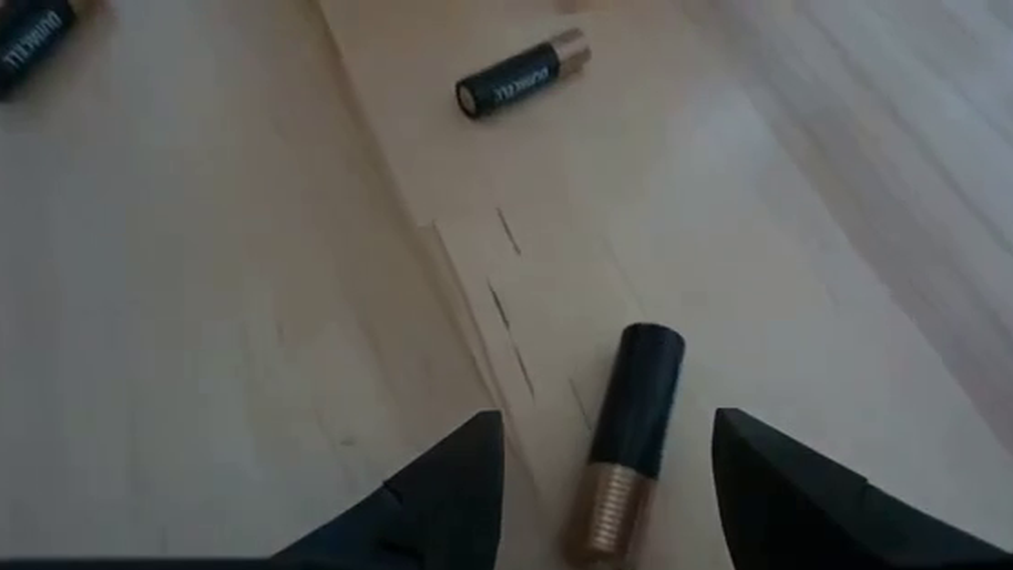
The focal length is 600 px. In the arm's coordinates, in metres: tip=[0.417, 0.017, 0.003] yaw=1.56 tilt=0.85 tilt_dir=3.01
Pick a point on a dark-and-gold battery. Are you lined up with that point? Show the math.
Dark-and-gold battery: pixel (6, 48)
Going straight down, the gripper lands at: (584, 448)
Offset right in the image ≈ -0.137 m
Offset up in the image ≈ 0.089 m
Image right, in the arm's axes = (cos(yaw), sin(yaw)) = (cos(1.56), sin(1.56)) = (0.011, 1.000)
Image up, in the arm's axes = (-sin(yaw), cos(yaw)) = (-1.000, 0.011)
Move = offset right · image right + offset up · image up = -0.137 · (0.011, 1.000) + 0.089 · (-1.000, 0.011) = (-0.091, -0.136) m
New position = tip + move = (0.417, 0.017) + (-0.091, -0.136) = (0.326, -0.119) m
Length of the move = √((-0.091)² + (-0.136)²) = 0.164 m
Lined up (within 0.02 m)? 0.164 ≥ 0.02, so no
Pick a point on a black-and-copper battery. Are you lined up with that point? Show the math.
Black-and-copper battery: pixel (520, 75)
Going straight down, the gripper lands at: (584, 448)
Offset right in the image ≈ -0.015 m
Offset up in the image ≈ 0.105 m
Image right, in the arm's axes = (cos(yaw), sin(yaw)) = (cos(1.56), sin(1.56)) = (0.011, 1.000)
Image up, in the arm's axes = (-sin(yaw), cos(yaw)) = (-1.000, 0.011)
Move = offset right · image right + offset up · image up = -0.015 · (0.011, 1.000) + 0.105 · (-1.000, 0.011) = (-0.105, -0.014) m
New position = tip + move = (0.417, 0.017) + (-0.105, -0.014) = (0.312, 0.003) m
Length of the move = √((-0.105)² + (-0.014)²) = 0.106 m
Lined up (within 0.02 m)? 0.106 ≥ 0.02, so no
